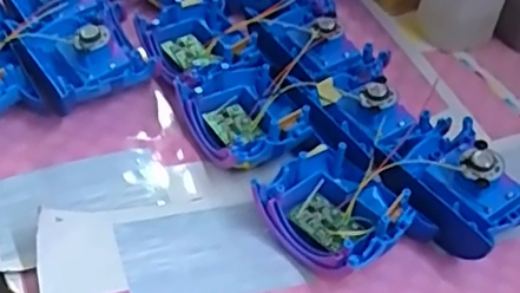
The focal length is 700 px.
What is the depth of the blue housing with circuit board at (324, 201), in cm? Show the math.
Endpoints: (295, 259), (407, 192)
Real span ≈ 8.0 cm
Span in pixels = √((407 − 295)² + (259 − 192)²) = 131 px
Depth = focal length × real span / span in pixels = 700 × 8.0 / 131 = 42.7 cm
